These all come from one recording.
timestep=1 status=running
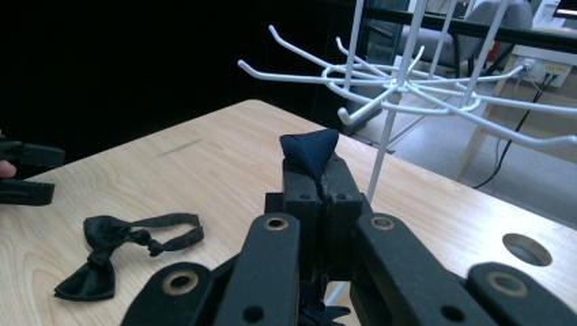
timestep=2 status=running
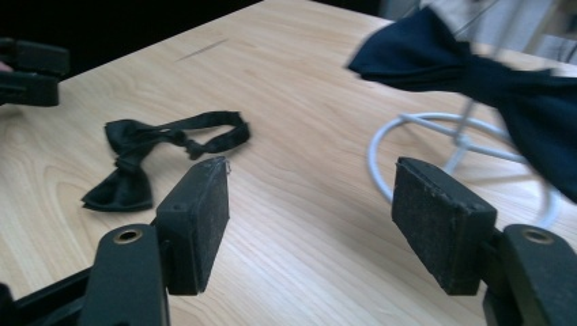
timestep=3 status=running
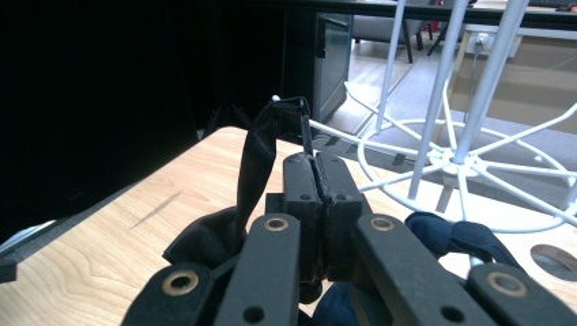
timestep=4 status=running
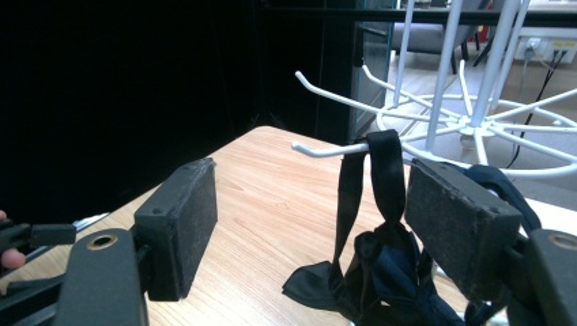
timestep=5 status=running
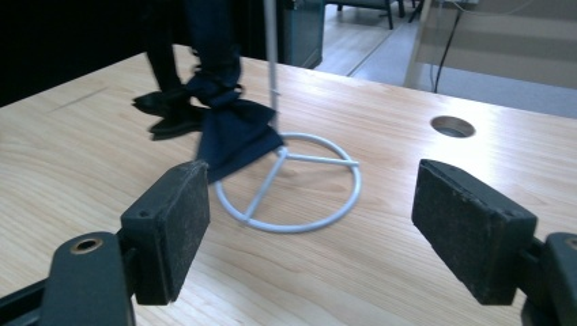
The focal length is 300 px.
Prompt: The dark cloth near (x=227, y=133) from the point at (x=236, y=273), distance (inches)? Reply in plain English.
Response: About 3.9 inches, straight-line.

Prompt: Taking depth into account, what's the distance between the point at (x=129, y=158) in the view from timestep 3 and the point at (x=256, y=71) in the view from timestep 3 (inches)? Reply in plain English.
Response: It comes to 26.0 inches.

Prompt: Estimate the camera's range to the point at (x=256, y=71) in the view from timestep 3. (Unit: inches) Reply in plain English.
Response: About 53.2 inches.

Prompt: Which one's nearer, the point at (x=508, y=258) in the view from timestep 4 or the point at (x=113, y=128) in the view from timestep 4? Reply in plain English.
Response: The point at (x=508, y=258) in the view from timestep 4 is the nearer one.

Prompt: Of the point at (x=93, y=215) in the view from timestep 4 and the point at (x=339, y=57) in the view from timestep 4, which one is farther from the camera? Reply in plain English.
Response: Looks like the point at (x=339, y=57) in the view from timestep 4.

